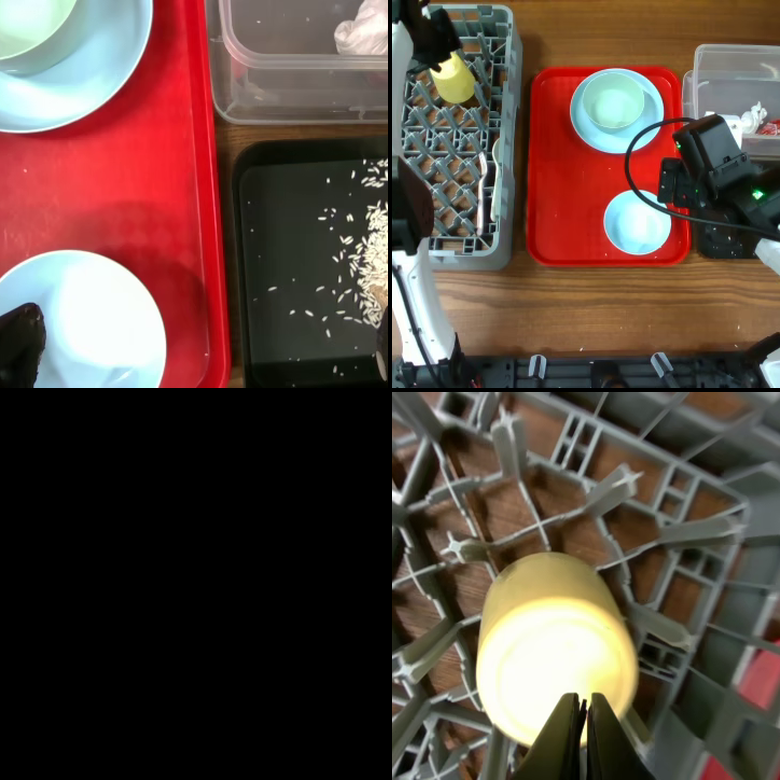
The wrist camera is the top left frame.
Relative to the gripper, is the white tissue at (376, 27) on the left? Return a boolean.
False
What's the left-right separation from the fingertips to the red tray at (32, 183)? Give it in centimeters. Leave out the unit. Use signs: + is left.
+13.5
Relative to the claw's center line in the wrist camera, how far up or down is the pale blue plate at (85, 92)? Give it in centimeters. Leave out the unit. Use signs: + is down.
-3.0
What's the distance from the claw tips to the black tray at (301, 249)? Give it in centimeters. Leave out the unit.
17.9
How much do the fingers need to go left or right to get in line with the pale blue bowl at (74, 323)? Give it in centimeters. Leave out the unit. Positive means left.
+9.8
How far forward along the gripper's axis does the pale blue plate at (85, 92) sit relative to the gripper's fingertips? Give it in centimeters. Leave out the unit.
20.4
